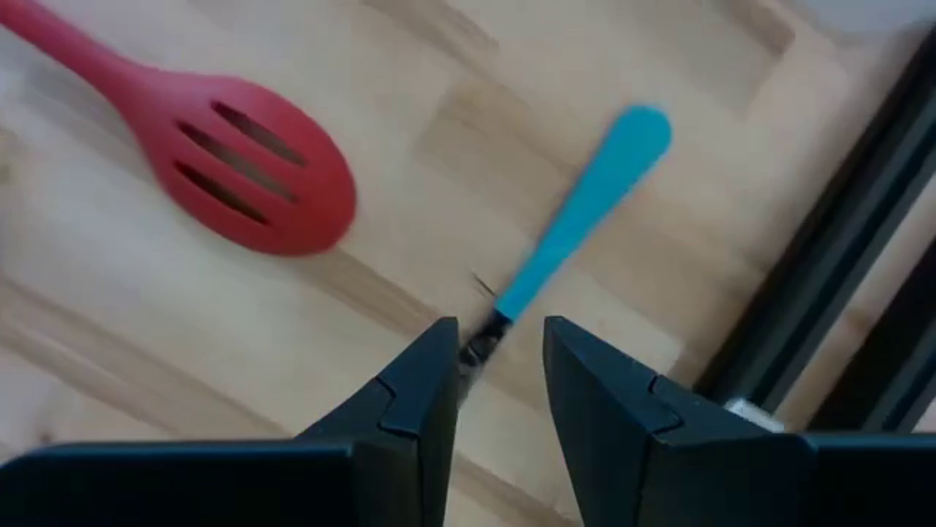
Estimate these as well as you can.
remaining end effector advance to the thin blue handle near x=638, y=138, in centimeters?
9.6 cm
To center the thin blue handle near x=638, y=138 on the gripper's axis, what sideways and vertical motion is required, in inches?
right: 2.2 in, up: 1.4 in
